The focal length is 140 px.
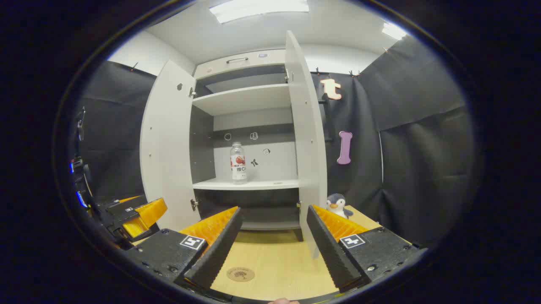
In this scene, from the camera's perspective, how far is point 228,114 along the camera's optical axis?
2.709ft

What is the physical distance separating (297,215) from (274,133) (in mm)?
565

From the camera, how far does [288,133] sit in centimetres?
82.0

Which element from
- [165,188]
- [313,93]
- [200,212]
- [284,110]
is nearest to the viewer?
[313,93]

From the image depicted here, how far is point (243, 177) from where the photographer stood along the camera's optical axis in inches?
23.58

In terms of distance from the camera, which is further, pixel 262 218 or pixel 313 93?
pixel 262 218

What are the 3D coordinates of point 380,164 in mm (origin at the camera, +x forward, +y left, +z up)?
(901, -951, -96)

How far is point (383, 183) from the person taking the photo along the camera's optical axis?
853 mm

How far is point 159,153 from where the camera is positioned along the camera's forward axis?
34.8 centimetres

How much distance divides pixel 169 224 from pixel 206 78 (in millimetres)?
781

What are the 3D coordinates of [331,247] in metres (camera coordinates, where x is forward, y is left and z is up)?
(0.063, -0.040, -0.070)

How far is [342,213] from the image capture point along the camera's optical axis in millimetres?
585

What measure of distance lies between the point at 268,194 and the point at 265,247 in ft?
1.383

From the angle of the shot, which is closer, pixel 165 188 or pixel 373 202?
pixel 165 188

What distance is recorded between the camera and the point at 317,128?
0.801 feet

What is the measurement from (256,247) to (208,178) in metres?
0.509

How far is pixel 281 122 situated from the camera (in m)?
0.819
